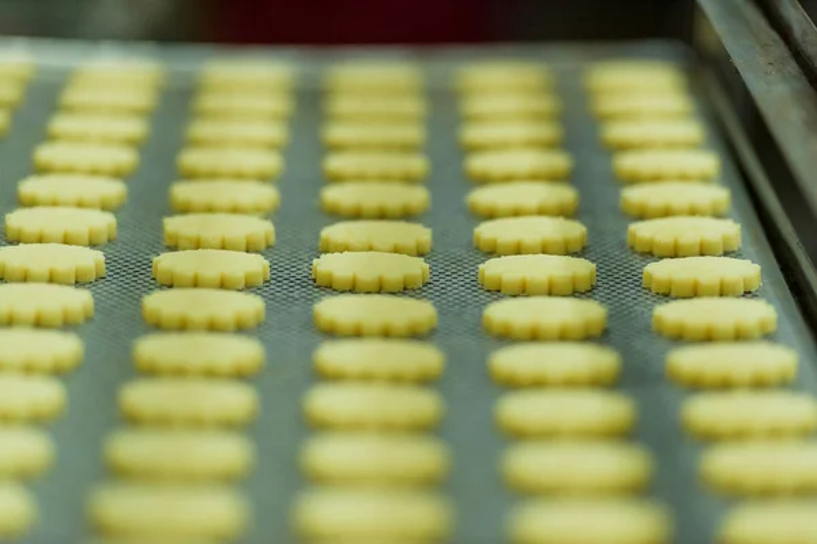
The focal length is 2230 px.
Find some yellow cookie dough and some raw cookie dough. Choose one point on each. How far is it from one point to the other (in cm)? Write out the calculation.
Yellow cookie dough: at (179, 454), depth ~ 82.6 cm
Raw cookie dough: at (578, 467), depth ~ 82.2 cm
Offset across the image ~ 14.8 cm
Depth offset = 82.6 - 82.2 = 0.4 cm
Straight-line distance = sqrt(offset across the image**2 + depth offset**2) = sqrt(14.8**2 + 0.4**2) = 14.8 cm
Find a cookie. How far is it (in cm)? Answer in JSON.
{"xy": [565, 414], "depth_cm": 85.8}
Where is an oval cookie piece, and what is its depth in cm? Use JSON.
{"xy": [375, 459], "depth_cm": 82.6}
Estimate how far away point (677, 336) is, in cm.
94.0
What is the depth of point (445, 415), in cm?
87.3
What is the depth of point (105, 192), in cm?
108.5
